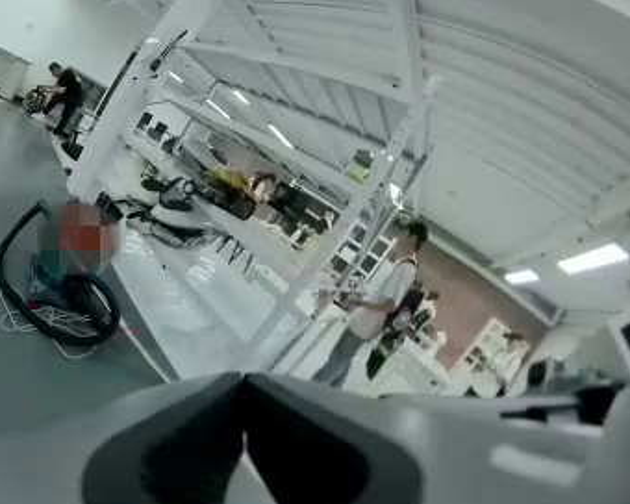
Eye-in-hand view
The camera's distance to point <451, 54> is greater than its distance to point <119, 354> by 1.00m.
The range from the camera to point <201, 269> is 1.49m.
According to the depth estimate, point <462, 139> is 3.16m from the camera.
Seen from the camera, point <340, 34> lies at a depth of 2.38m.
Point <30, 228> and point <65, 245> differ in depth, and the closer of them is point <65, 245>.
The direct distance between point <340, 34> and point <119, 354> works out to 3.17m.
